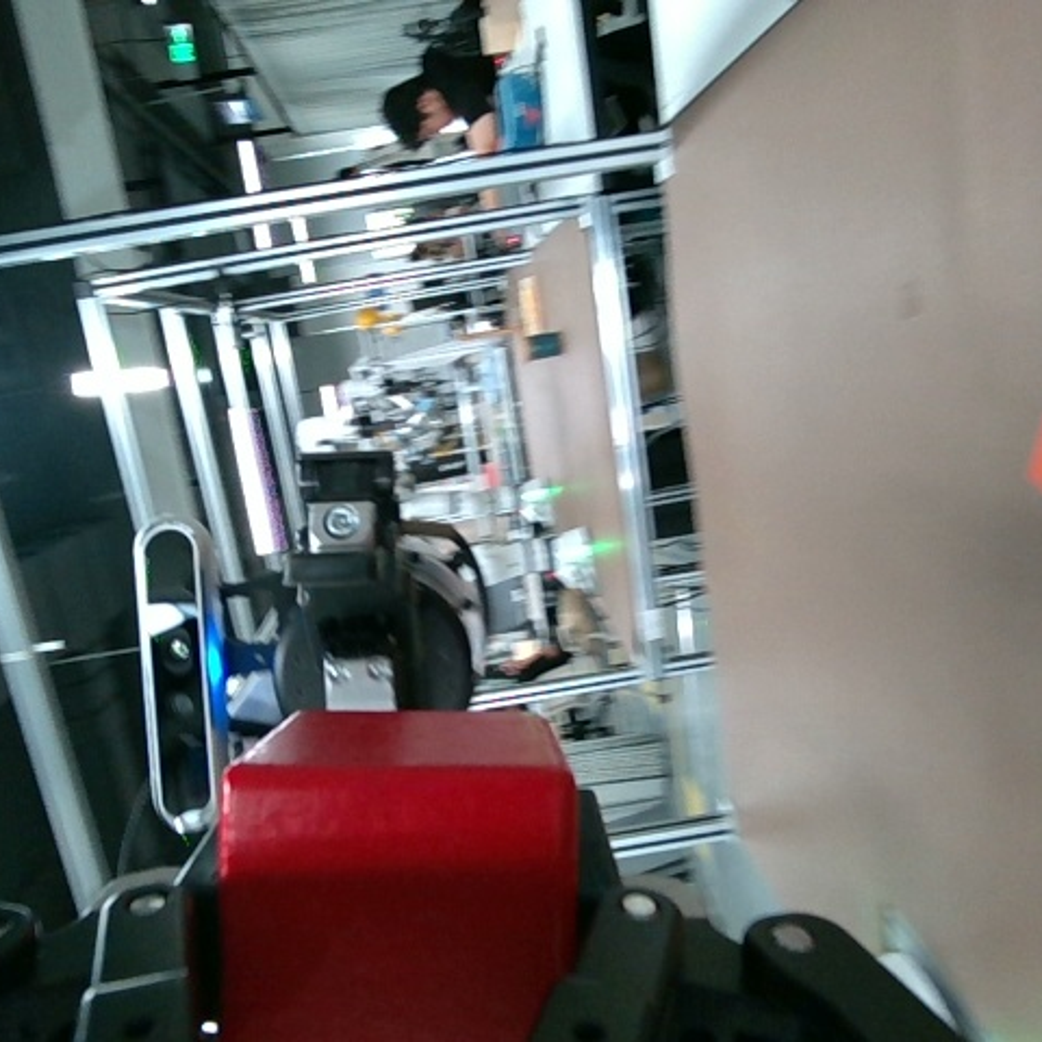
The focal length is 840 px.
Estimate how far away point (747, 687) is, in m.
1.305
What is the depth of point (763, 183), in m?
0.938
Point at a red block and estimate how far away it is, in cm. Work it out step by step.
Pixel: (400, 845)
Edge pixels: (222, 877), (576, 877)
Apparent size = 576 - 222 = 354 px
Actual size ~ 5.1 cm
Distance from the camera = focal length * actual size / apparent size = 840 * 5.1 / 354 = 12.1 cm
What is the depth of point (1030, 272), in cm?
54.4
